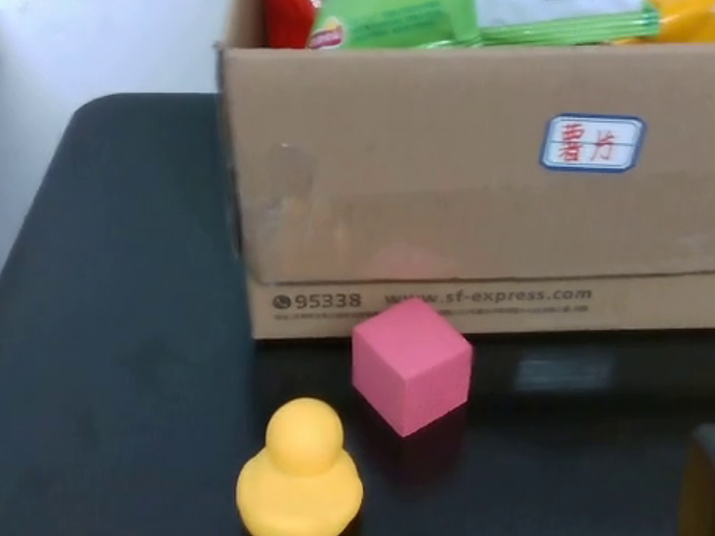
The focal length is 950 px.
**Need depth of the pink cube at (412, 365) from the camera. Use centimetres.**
37 cm

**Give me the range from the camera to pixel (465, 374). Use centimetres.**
39 cm

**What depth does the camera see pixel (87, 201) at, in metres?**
0.52 m

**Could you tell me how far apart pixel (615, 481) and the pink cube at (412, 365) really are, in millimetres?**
91 mm

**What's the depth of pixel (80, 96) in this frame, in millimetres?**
634 mm

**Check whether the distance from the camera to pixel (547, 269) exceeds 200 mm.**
yes

